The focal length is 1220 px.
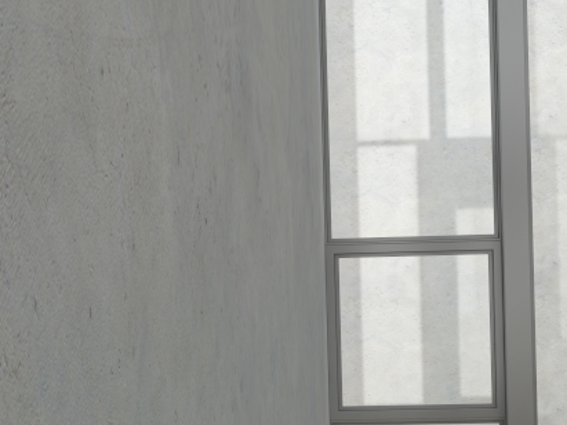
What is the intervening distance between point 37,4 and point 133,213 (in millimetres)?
372

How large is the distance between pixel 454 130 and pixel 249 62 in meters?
3.19

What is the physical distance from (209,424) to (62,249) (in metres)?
0.83

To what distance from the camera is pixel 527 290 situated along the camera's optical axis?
5412mm

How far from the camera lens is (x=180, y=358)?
1.55m

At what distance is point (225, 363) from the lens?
6.54 feet

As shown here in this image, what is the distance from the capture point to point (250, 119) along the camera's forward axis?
8.20 ft

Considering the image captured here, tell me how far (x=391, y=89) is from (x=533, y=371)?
1440mm

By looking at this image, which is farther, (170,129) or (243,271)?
(243,271)

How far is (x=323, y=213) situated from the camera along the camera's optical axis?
5517 mm

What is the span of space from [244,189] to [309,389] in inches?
75.8

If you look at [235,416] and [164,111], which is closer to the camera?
[164,111]

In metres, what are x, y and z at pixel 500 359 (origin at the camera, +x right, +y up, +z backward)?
(0.98, -0.66, -5.49)

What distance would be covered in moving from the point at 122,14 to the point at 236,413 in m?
1.01

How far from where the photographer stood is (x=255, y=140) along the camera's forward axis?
260cm

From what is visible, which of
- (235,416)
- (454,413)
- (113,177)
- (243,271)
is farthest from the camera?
(454,413)

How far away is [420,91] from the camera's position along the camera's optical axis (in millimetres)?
5599

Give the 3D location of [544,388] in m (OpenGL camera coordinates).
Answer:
(1.18, -0.80, -5.51)

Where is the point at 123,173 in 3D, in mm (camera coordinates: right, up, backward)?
(-163, 40, -1251)

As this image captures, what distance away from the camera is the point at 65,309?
101cm

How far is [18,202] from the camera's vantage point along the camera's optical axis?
2.91ft

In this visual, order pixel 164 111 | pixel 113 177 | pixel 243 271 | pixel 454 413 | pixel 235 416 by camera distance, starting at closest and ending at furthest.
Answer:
pixel 113 177 → pixel 164 111 → pixel 235 416 → pixel 243 271 → pixel 454 413

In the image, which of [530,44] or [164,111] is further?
[530,44]
